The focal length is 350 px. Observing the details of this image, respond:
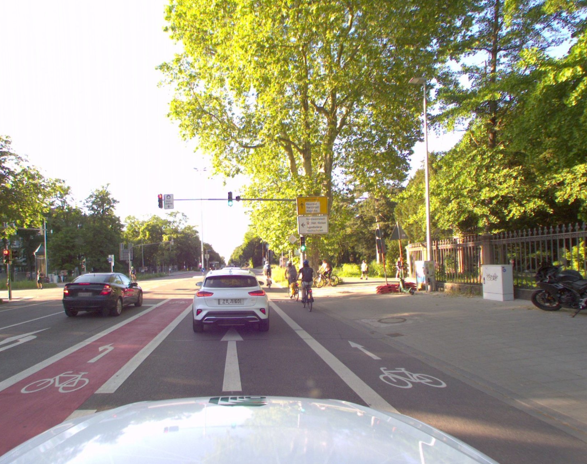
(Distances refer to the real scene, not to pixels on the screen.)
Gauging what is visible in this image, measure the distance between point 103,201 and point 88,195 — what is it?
268cm

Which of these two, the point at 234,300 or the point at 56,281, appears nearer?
the point at 234,300

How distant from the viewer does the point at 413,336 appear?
7596 mm

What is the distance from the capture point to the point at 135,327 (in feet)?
27.2

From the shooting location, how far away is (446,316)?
939cm

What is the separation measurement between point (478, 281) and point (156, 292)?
15824 mm

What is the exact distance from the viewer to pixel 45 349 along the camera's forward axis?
231 inches

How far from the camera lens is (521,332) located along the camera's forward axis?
7300 millimetres

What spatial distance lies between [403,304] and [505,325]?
4.18 meters

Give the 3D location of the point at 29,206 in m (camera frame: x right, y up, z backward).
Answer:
(-15.95, 1.59, -18.88)

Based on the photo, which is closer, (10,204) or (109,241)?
(10,204)

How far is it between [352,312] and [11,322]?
1043cm

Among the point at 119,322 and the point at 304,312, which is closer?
the point at 119,322

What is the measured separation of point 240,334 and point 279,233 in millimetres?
14452

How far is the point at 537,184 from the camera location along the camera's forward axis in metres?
15.7

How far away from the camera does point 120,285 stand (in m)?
10.9

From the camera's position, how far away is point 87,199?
5710 cm

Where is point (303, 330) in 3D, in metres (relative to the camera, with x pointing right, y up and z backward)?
(0.18, -2.32, -8.36)

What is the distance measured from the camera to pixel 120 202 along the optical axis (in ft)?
199

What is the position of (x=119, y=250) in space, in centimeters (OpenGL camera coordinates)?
(-3193, -323, -5917)

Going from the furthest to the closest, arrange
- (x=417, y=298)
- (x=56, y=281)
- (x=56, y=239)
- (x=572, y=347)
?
(x=56, y=239) > (x=56, y=281) > (x=417, y=298) > (x=572, y=347)

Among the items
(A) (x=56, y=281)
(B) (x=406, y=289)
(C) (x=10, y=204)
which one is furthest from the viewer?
(A) (x=56, y=281)

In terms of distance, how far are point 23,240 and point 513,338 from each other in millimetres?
81795
